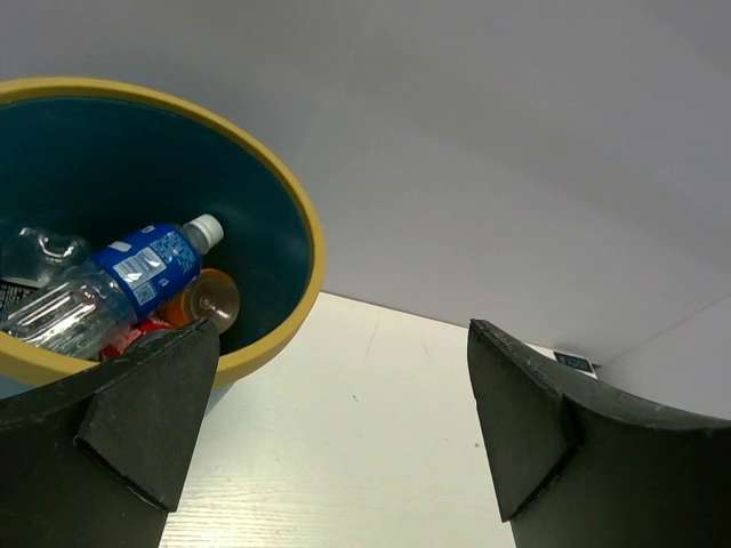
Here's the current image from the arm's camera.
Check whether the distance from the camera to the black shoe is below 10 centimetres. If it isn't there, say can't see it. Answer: can't see it
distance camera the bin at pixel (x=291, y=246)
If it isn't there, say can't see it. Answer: around 36.2 centimetres
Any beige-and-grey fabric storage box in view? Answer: nope
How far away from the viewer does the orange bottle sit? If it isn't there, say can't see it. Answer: around 40.6 centimetres
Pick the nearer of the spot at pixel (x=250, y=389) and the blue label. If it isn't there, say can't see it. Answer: the blue label
